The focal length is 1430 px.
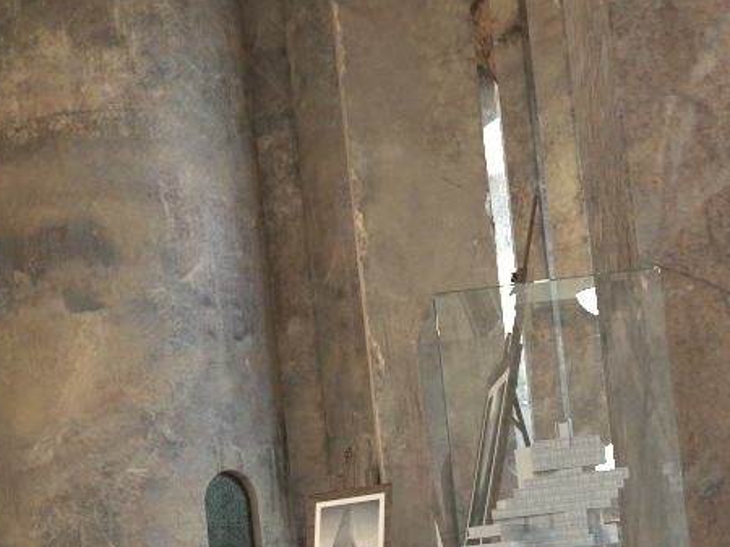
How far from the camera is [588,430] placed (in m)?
57.9

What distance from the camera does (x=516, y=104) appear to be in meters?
13.4

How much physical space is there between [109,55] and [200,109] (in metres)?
1.40

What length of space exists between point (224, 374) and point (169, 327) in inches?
39.0

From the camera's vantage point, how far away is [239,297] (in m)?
19.6

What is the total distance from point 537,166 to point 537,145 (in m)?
0.20

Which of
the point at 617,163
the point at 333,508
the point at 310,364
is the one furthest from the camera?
the point at 310,364

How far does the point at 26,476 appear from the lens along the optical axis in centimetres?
1810

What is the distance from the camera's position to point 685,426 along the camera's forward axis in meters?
4.77

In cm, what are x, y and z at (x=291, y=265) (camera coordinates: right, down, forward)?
(-105, -11, 2065)

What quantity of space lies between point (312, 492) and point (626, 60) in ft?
50.6

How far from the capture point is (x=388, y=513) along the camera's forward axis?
32.4ft

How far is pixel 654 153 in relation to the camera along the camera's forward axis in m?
4.97

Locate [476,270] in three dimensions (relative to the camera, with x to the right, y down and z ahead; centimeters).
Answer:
(89, -1, 1201)

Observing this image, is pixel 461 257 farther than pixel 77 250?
No

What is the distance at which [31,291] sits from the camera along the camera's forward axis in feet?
60.9

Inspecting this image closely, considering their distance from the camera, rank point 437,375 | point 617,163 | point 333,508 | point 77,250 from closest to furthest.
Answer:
point 617,163 < point 333,508 < point 77,250 < point 437,375

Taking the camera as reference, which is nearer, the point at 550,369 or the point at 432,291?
the point at 432,291

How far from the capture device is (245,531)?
18898 millimetres

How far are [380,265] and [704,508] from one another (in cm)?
742

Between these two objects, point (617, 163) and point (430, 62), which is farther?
point (430, 62)

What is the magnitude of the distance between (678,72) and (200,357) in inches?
562

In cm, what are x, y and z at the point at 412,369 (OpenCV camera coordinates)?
(39, 78, 1183)
